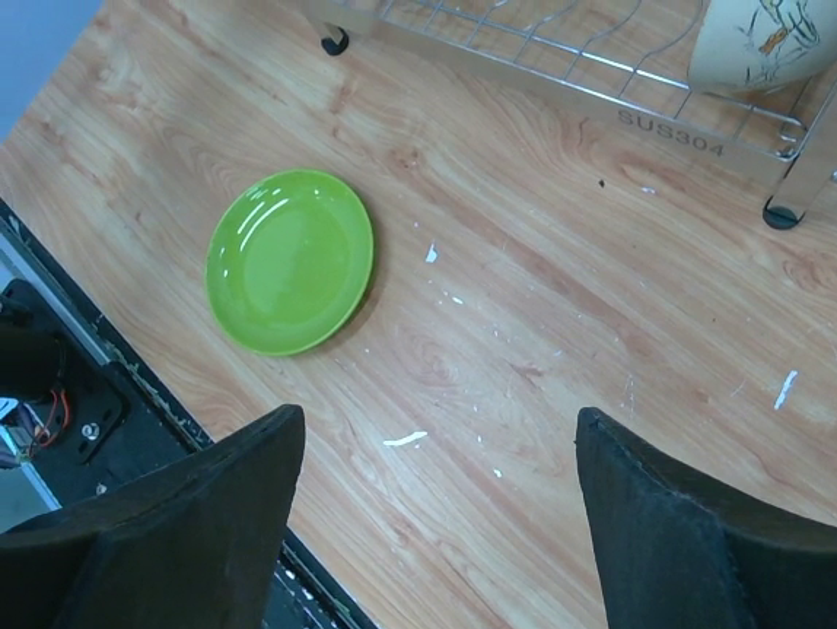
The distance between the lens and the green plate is 45.6cm.
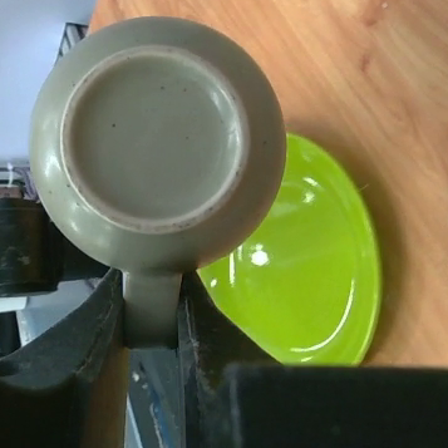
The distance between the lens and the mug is 10.3cm.
